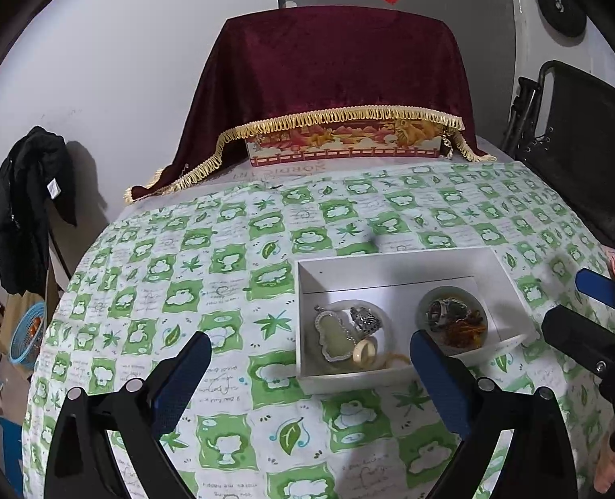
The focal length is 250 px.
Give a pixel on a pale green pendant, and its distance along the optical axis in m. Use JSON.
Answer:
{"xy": [336, 338], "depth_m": 0.177}

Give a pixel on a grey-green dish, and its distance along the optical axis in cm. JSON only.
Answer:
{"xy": [423, 307], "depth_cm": 19.1}

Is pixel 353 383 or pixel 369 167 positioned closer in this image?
pixel 353 383

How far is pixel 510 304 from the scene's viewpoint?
15.6 cm

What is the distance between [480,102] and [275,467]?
0.964 metres

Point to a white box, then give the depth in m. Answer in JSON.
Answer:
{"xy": [390, 267], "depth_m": 0.200}

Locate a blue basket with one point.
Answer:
(27, 340)

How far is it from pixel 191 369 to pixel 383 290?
7.06 inches

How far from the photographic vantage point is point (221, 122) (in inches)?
15.73

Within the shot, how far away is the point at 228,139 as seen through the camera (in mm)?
446

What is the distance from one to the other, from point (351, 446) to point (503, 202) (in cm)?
41.6

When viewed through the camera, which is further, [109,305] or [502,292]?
[109,305]

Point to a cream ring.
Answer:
(364, 352)

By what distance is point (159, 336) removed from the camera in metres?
0.194

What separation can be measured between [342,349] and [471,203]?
30.4 centimetres

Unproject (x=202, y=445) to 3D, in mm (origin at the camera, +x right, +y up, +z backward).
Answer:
(-77, -139, -124)

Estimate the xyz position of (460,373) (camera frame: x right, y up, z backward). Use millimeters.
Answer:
(51, -40, -62)

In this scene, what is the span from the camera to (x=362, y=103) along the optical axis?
37.9cm

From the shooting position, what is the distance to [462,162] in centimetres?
44.1

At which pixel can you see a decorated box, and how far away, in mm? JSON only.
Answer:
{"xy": [346, 145], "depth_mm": 444}

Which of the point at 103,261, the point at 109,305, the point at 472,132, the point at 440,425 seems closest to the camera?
the point at 440,425

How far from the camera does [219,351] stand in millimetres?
183

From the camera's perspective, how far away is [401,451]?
0.116m
